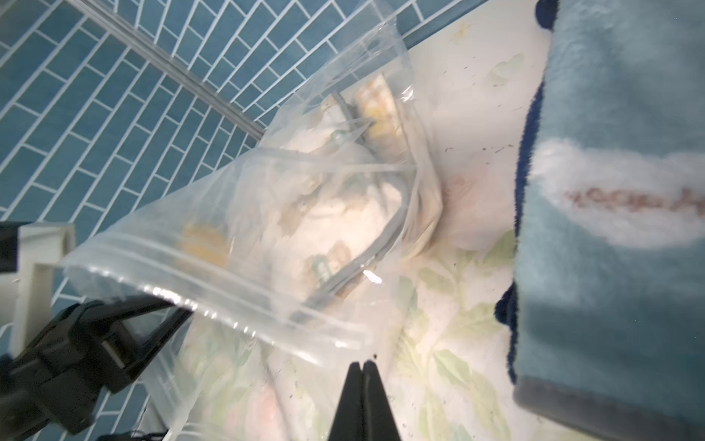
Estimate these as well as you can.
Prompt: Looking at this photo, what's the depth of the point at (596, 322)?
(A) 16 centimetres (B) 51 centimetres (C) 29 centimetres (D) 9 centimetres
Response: (D)

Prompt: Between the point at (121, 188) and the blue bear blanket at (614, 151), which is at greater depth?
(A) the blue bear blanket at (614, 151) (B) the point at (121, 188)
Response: (B)

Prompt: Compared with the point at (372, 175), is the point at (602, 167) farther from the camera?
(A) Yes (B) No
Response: (B)

